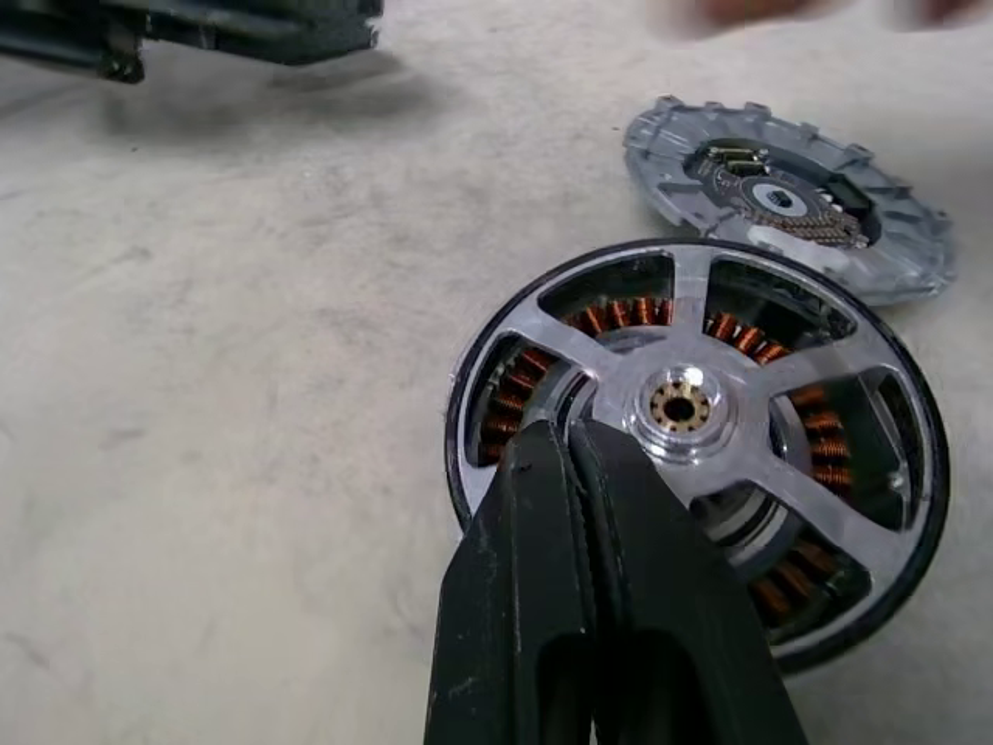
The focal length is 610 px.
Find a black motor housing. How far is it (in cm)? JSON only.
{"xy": [466, 405], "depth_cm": 12.4}
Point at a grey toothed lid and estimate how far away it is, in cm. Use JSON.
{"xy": [793, 196], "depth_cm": 16.7}
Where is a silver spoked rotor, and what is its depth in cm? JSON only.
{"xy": [683, 405], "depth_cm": 12.3}
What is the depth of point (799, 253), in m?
0.140
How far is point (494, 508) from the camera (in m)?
0.074
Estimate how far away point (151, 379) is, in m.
0.160
